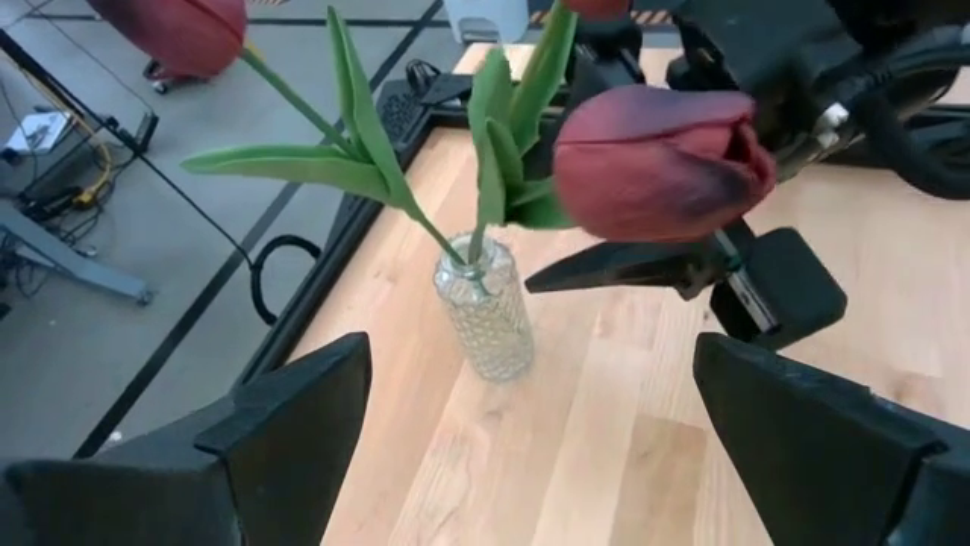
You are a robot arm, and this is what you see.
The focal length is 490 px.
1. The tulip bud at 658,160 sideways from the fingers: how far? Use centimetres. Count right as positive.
+2.2
